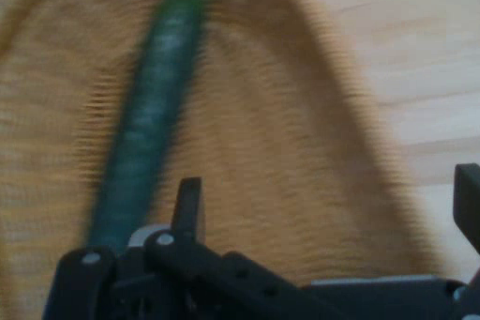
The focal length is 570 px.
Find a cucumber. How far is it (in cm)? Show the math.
Position in the image: (170, 48)
Endpoints: (125, 107), (175, 123)
Apparent span = sqrt((175 - 125)^2 + (123 - 107)^2) = 52 px
Physical span: about 3.1 cm
Distance = focal length * physical span / apparent span = 570 * 3.1 / 52 = 34.0 cm
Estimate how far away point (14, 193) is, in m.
0.366
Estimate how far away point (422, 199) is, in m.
0.319
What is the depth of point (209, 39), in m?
0.371
